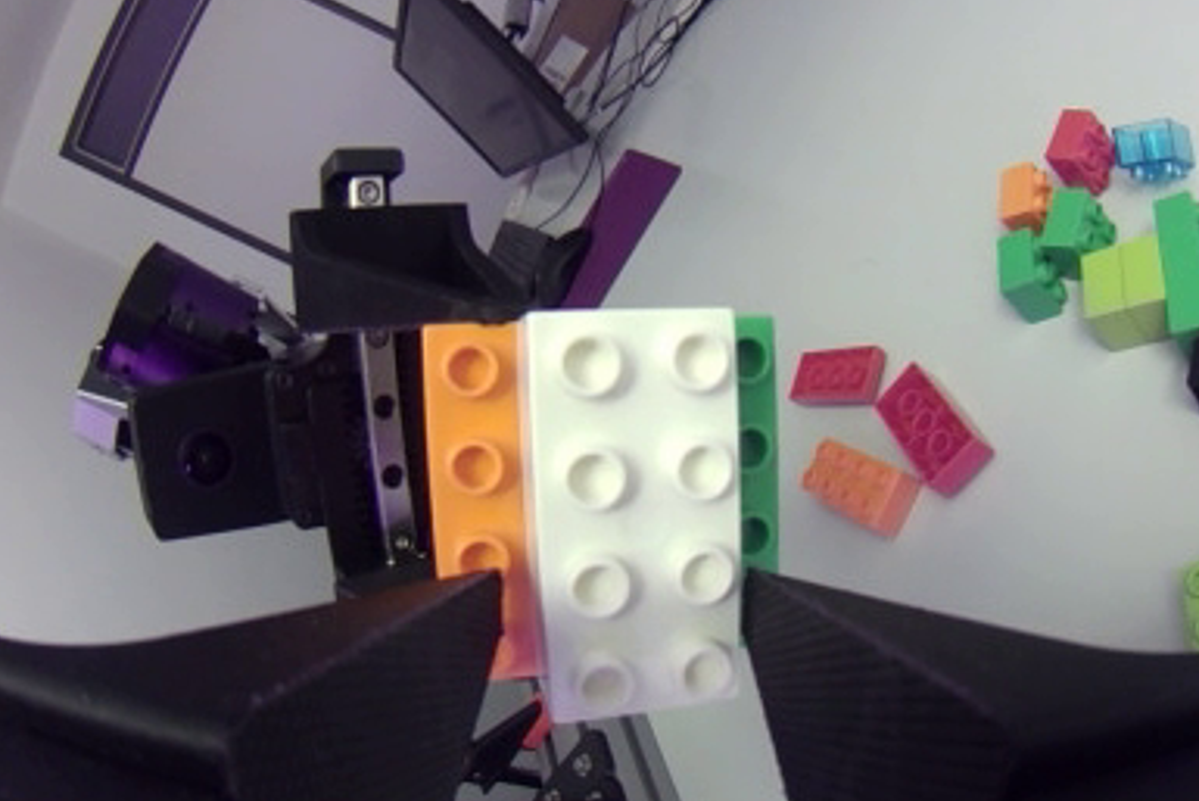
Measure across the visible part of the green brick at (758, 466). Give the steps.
Real span ≈ 4.4 cm
Edges: (755, 315), (761, 568)
Span in pixels = √((761 − 755)² + (568 − 315)²) = 253 px
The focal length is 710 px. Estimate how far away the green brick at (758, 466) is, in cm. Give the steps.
Distance from the camera = focal length × real span ÷ span in pixels = 710 × 4.4 ÷ 253 = 12.3 cm
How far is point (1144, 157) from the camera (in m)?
0.24
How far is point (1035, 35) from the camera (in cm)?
35.4
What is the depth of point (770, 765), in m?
0.33
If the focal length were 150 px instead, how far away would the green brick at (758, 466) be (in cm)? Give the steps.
Distance from the camera = focal length × real span ÷ span in pixels = 150 × 4.4 ÷ 253 = 2.6 cm
